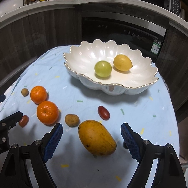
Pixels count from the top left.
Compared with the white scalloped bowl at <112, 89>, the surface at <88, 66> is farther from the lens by 5 inches.
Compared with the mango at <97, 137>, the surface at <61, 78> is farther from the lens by 5 inches.
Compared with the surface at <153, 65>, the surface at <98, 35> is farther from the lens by 8 inches.
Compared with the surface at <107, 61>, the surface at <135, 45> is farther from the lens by 4 inches.
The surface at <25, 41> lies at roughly 14 inches from the camera.
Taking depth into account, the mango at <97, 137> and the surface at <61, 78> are 8 inches apart.
